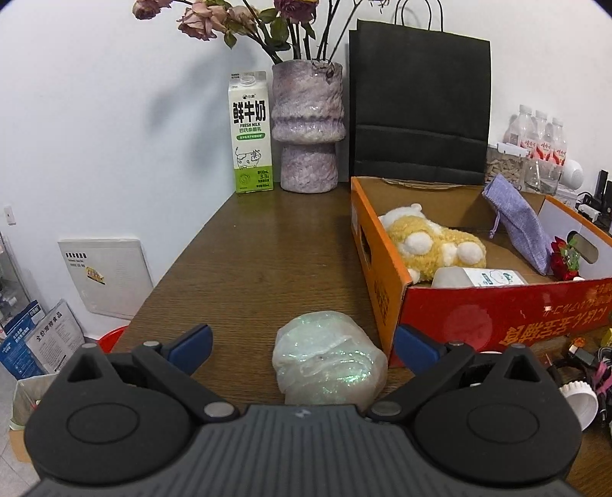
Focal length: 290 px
camera range to point x=82, y=182: 652 millimeters
point x=297, y=59 distance from viewpoint: 390 millimeters
estimated depth of point x=172, y=377: 72 millimeters
point x=153, y=187 depth (from camera): 649 millimeters
nearer item, point x=403, y=114 vs point x=241, y=373: Point x=241, y=373
point x=292, y=244 depth (from camera): 345 millimeters
3D dist point x=241, y=373 to point x=403, y=114: 461 millimeters
